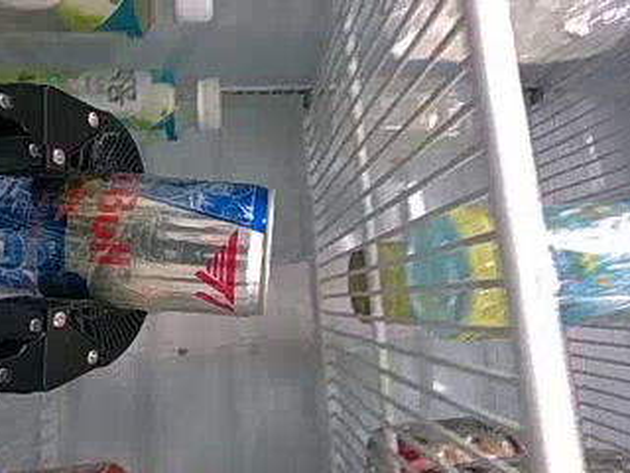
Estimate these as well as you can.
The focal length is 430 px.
Q: How far from the camera would you say the can located at (184, 245) is in mm? Roughly is fine. Format: JSON
A: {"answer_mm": 148}
Q: Roughly how far is the spot at (599, 359) from the can located at (184, 245) in the actual scene in mm? Roughly is fine. Format: JSON
A: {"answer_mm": 464}
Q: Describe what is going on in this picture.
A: A black gripper is holding a blue and silver drink can with red markings near white wire racks, with several bottles around it.
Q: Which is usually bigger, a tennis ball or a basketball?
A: A basketball
Q: Does the camera see the spot at (156, 267) from a shorter distance than the spot at (371, 318)? Format: JSON
A: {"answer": true}
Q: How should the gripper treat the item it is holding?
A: Grip it gently around the sides so the thin metal doesn't dent.
